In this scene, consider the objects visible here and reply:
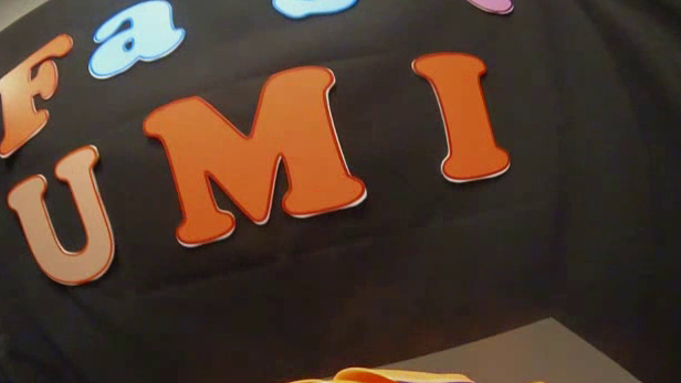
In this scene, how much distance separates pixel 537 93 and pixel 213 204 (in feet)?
2.532

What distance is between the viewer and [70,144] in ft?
2.158

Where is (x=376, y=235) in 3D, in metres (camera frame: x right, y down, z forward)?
(0.071, 0.098, 0.713)

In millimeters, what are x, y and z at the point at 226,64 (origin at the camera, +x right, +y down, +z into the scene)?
(-220, -315, 686)

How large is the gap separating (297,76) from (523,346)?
2.110ft

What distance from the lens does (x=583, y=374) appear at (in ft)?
0.757

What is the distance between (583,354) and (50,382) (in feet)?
4.046

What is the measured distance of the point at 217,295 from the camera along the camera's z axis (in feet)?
2.263

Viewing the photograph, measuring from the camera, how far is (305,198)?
2.297ft

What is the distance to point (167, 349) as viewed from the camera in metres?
0.686

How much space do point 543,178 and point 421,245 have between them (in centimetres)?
34.7

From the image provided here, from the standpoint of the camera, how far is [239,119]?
684mm

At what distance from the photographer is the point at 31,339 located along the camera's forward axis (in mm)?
661

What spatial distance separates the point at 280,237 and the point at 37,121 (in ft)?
2.315

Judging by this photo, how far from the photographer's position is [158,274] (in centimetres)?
68.1

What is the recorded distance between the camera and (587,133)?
0.749 meters

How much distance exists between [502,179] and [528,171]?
0.249 feet

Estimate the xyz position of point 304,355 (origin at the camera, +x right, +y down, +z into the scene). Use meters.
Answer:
(-0.076, 0.404, 0.703)
